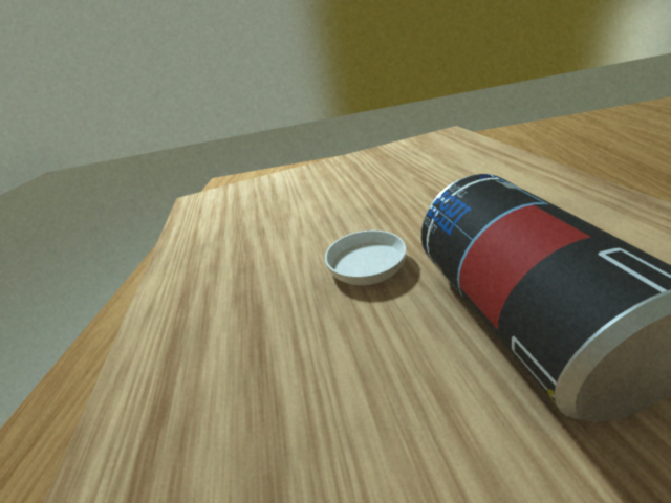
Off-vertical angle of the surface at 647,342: 0°
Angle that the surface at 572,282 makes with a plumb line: 60°
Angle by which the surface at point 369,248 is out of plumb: 90°
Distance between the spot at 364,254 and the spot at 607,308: 16.9 centimetres
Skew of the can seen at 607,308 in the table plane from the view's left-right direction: 77°
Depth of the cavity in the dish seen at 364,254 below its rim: 1.0 centimetres
